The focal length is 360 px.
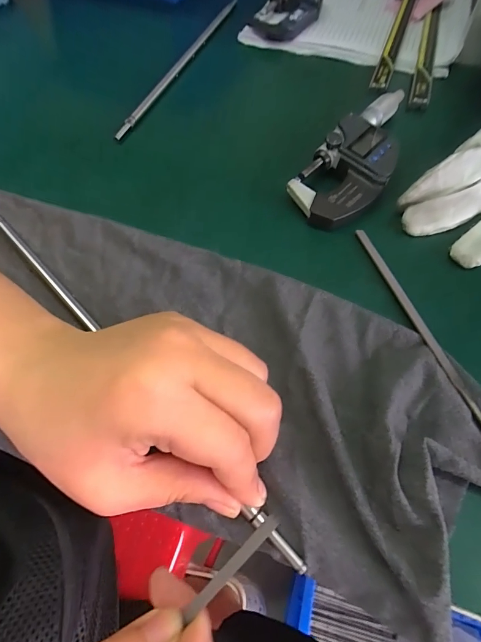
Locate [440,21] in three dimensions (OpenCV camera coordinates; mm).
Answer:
(213, -320, 368)

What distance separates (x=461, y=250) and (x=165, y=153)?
0.455 m

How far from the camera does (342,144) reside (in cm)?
24.4

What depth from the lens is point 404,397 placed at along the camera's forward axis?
17.0cm

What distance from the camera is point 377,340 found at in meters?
0.191

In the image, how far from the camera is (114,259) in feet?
0.725

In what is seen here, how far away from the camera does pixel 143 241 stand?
0.223 m

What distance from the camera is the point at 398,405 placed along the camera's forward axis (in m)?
0.167

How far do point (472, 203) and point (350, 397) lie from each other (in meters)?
0.159

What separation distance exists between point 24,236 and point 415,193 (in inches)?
10.07

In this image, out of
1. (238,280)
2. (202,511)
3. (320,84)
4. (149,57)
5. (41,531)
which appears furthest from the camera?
(149,57)

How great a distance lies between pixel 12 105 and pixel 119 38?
0.169 meters

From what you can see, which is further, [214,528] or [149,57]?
[149,57]

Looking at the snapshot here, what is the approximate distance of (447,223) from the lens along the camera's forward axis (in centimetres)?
22.9

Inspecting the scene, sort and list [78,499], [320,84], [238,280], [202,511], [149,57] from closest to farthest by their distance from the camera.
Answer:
[78,499]
[202,511]
[238,280]
[320,84]
[149,57]

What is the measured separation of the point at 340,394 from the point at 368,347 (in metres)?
0.031

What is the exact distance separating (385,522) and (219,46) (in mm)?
449

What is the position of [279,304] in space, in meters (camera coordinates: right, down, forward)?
(0.022, -0.009, 0.196)

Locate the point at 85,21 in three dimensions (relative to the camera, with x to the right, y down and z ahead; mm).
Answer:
(-205, -397, 465)

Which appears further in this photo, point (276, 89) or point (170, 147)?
point (170, 147)

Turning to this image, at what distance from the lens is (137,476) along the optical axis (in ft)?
0.453

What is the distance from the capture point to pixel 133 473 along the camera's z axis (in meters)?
0.137
